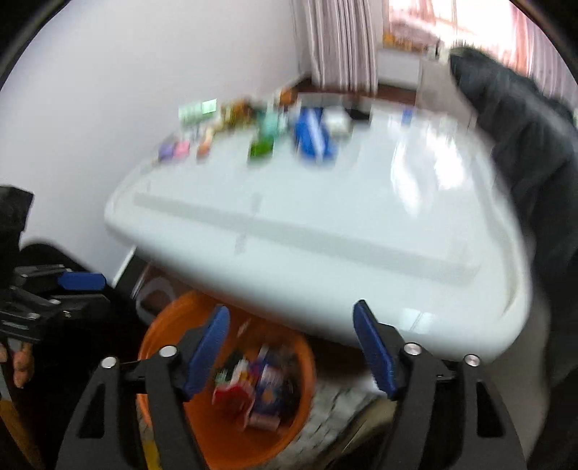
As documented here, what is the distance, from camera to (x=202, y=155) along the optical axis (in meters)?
0.34

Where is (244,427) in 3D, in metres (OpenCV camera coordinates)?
(-0.085, 0.326, 0.308)

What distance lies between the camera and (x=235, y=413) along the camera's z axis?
1.100ft

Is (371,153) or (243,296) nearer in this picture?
(243,296)

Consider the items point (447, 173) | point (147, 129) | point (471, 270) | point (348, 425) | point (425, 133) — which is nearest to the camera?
point (471, 270)

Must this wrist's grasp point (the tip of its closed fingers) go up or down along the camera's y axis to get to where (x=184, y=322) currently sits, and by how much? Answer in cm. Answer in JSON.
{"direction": "down", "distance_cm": 7.0}

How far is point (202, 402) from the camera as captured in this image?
331mm

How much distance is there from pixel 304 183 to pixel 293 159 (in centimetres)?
6.0

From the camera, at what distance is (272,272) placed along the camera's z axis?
0.19 metres

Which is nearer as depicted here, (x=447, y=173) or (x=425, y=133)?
(x=447, y=173)

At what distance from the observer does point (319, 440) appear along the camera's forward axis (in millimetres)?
350

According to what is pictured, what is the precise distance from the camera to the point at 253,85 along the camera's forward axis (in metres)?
1.01

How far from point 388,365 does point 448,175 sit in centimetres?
30.3

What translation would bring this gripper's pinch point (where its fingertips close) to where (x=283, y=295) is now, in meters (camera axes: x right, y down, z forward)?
(-0.007, 0.000, 0.052)

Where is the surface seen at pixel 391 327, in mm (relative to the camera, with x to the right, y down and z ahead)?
(45, 34, 89)

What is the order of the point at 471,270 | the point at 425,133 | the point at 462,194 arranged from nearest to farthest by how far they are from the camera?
the point at 471,270 < the point at 462,194 < the point at 425,133

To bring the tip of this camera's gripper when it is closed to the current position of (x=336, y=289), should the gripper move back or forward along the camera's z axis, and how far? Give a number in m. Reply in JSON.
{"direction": "forward", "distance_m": 0.047}

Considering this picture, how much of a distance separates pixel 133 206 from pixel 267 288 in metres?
0.28

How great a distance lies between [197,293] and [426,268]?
0.28 m

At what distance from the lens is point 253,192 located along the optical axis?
0.27 metres

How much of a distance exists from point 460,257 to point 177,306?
349 mm

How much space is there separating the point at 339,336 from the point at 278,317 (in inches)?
2.26

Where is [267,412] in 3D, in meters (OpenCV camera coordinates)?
(-0.042, 0.290, 0.320)

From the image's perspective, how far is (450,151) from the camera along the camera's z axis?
0.28m

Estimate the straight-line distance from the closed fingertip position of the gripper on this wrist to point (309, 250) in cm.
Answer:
8.4

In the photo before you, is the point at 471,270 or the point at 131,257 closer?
the point at 471,270

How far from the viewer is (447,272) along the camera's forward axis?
168mm
